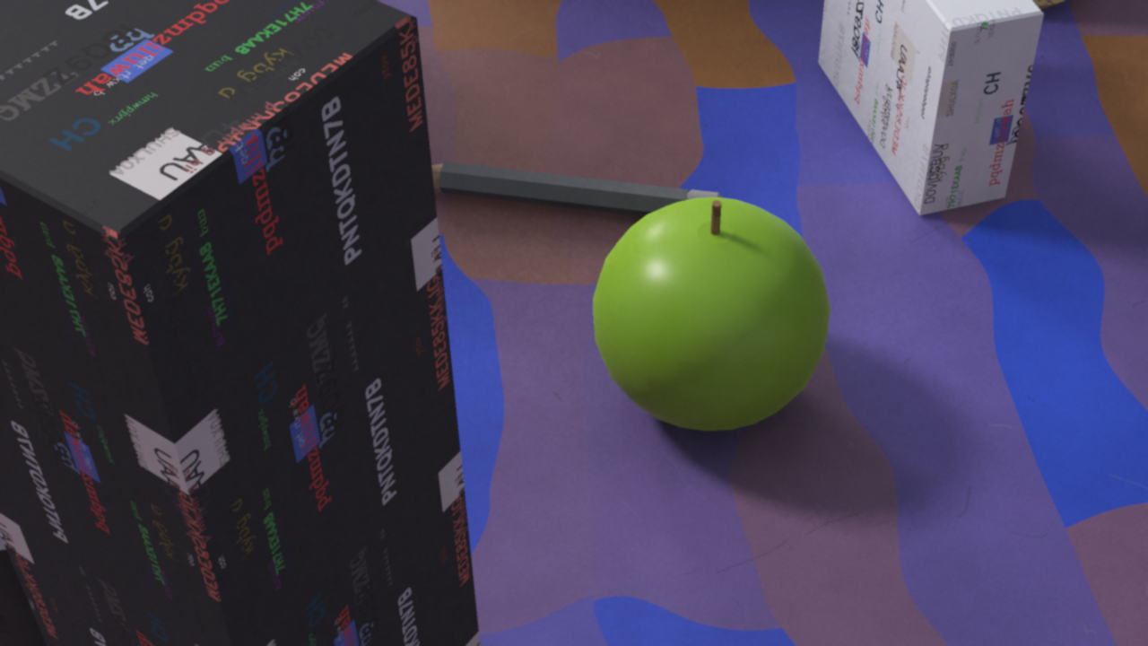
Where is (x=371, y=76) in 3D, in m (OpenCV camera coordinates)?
(-0.033, -0.040, 0.272)

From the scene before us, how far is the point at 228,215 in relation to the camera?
25.6 centimetres

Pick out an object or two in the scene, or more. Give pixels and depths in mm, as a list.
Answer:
- pencil (558,189): 538 mm

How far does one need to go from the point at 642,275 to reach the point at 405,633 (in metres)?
0.123

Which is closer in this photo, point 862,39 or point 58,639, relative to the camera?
point 58,639

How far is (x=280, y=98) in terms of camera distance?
0.853 ft

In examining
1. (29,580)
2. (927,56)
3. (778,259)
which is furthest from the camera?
(927,56)

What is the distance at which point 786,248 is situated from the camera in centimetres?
44.6

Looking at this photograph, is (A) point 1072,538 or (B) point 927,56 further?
(B) point 927,56

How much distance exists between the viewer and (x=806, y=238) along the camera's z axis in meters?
0.532

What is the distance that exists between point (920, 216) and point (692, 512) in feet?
0.473

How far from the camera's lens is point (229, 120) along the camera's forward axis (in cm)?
25.6

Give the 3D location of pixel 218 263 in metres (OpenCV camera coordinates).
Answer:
(-0.055, -0.009, 0.259)

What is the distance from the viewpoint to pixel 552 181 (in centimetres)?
53.9

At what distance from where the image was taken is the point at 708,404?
0.443m

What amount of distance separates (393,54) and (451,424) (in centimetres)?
9.6

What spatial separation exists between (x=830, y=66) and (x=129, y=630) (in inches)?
13.47

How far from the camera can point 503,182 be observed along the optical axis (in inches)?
21.29
